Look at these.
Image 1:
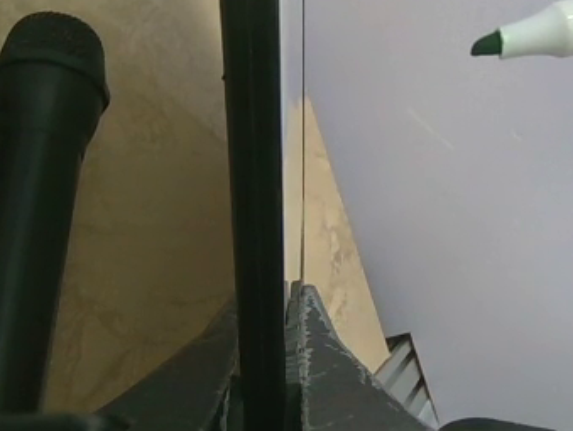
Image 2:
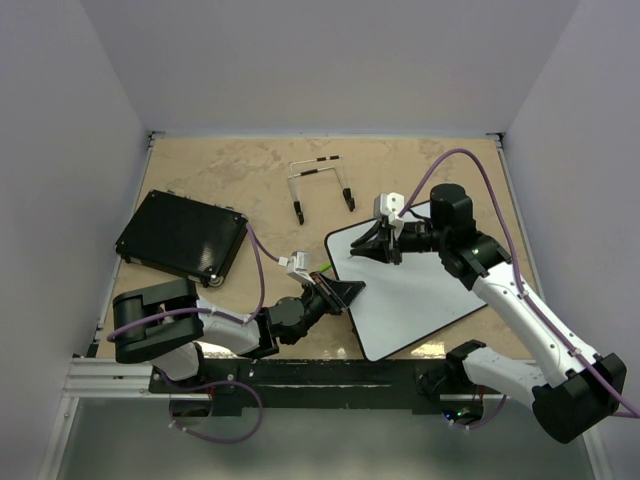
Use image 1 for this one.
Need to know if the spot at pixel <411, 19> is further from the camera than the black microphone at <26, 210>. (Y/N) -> Y
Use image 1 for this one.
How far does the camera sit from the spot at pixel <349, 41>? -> about 66 cm
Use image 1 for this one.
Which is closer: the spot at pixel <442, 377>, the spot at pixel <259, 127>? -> the spot at pixel <259, 127>
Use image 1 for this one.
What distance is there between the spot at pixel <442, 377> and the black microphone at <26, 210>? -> about 53 cm
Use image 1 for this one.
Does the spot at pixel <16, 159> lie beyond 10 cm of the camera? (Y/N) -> Y
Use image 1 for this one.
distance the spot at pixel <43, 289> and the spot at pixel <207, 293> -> about 15 cm
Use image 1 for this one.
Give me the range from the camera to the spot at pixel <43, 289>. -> about 25 cm
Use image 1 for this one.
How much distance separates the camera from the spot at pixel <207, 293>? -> about 39 cm
